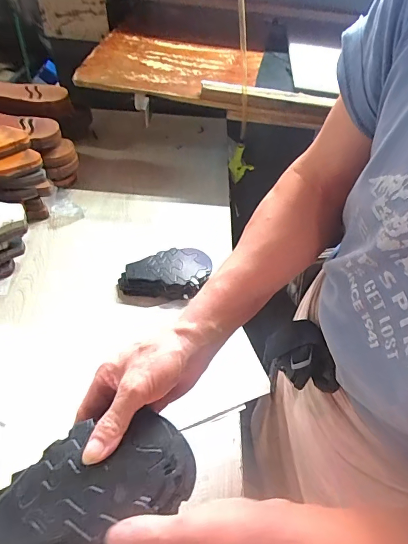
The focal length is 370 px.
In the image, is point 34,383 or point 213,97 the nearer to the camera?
point 34,383

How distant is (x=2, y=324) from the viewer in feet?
2.05

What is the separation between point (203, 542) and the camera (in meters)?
0.24

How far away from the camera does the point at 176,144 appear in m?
1.00

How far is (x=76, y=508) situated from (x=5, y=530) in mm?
49

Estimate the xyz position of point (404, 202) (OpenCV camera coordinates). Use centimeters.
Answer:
(12.1, -4.2, 21.0)

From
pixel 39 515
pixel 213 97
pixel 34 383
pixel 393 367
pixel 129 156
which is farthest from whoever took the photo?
pixel 129 156

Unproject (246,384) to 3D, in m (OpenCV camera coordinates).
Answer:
(0.064, 0.162, 0.550)

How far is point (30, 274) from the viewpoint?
696 millimetres

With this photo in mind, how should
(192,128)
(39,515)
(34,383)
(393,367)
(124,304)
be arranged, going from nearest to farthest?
(393,367), (39,515), (34,383), (124,304), (192,128)

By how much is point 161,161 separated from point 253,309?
0.68 m

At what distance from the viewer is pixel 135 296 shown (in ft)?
2.14

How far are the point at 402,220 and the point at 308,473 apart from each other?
373 millimetres

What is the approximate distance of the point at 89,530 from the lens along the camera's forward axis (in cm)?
29.8

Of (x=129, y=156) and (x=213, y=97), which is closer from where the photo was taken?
(x=213, y=97)

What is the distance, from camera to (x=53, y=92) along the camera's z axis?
0.86m

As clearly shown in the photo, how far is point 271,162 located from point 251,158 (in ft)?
0.20

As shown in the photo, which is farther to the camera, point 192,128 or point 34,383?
point 192,128

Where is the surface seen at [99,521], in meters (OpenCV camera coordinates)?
(-0.076, 0.184, 0.302)

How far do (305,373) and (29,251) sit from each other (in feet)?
1.86

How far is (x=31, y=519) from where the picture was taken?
0.30 metres

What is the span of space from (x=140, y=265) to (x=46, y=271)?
0.18m

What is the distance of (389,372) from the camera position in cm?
26.4
